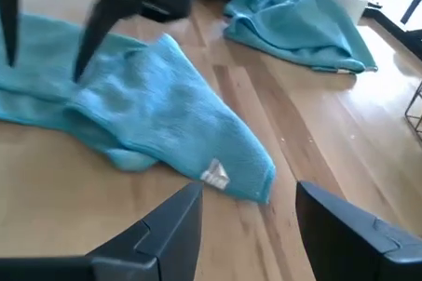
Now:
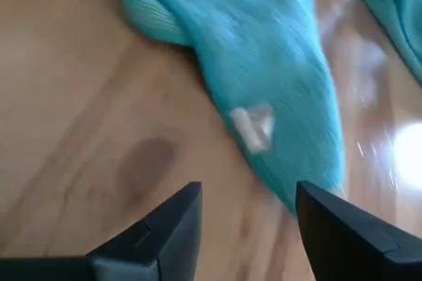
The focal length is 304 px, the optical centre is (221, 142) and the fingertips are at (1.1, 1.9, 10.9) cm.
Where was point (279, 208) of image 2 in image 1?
[257, 205]
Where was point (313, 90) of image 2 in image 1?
[231, 132]
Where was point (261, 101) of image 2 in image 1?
[211, 160]
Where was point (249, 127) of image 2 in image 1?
[214, 178]
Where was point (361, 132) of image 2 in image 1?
[278, 128]
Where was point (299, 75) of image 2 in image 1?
[219, 130]
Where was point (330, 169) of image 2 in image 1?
[266, 169]
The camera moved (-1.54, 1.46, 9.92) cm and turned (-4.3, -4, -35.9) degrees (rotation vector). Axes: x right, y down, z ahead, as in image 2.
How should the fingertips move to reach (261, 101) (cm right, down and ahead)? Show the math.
Match in image 1: (211, 160)
Lens distortion: small
Corrected for the turn = (211, 160) rotated by (4.3, 4, 35.9) degrees = (229, 136)
Shift in y = 136 - 101 = 35 px
Pixels from centre = 136 - 142 = -6 px
Depth = (focal length * move down - pixels from centre * move ahead) / shift = (304 * 1.46 - (-6) * 9.92) / 35 = (443.84 - (-59.52)) / 35 = 503.36 / 35 = 14.4 cm
Right of the camera = (x - centre x) * depth / focal length = (261 - 221) * 14.4 / 304 = 1.9 cm
Down from the camera = (y - centre y) * depth / focal length = (101 - 142) * 14.4 / 304 = -1.9 cm
From the fingertips = (right, down, depth) - fingertips = (1.9, -1.9, 14.4) - (1.1, 1.9, 10.9) = (0.8, -3.8, 3.5) cm
Would the fingertips close on that exact spot? no
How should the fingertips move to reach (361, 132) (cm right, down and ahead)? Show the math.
Match in image 1: (278, 128)
Lens distortion: small
Corrected for the turn = (278, 128) rotated by (4.3, 4, 35.9) degrees = (303, 149)
Shift in x = 303 - 361 = -58 px
Pixels from centre = 303 - 221 = 82 px
Depth = (focal length * move right - pixels from centre * move ahead) / shift = (304 * (-1.54) - 82 * 9.92) / (-58) = (-468.16 - 813.44) / (-58) = -1281.6 / (-58) = 22.1 cm
Right of the camera = (x - centre x) * depth / focal length = (361 - 221) * 22.1 / 304 = 10.2 cm
Down from the camera = (y - centre y) * depth / focal length = (132 - 142) * 22.1 / 304 = -0.7 cm
From the fingertips = (right, down, depth) - fingertips = (10.2, -0.7, 22.1) - (1.1, 1.9, 10.9) = (9.1, -2.6, 11.2) cm
Would the fingertips close on that exact spot? no
